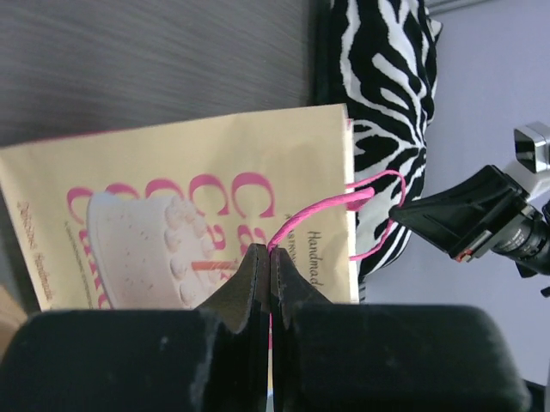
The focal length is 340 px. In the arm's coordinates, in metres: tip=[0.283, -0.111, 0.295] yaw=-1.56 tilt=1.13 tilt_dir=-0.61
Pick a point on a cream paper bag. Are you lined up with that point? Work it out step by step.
Cream paper bag: at (140, 218)
Where the gripper would land if it went straight down: (139, 231)
Error right in the image ~ 0.000 m
Error up in the image ~ 0.008 m
Image right, in the arm's axes = (cos(yaw), sin(yaw)) = (cos(-1.56), sin(-1.56)) = (0.011, -1.000)
Image up, in the arm's axes = (-sin(yaw), cos(yaw)) = (1.000, 0.011)
Move = error right * image right + error up * image up = 0.000 * (0.011, -1.000) + 0.008 * (1.000, 0.011) = (0.008, 0.000) m
New position = tip + move = (0.283, -0.111) + (0.008, 0.000) = (0.291, -0.111) m
Length of the move = sqrt(0.008**2 + 0.000**2) = 0.008 m
Lined up (within 0.02 m)? 0.008 < 0.02, so yes
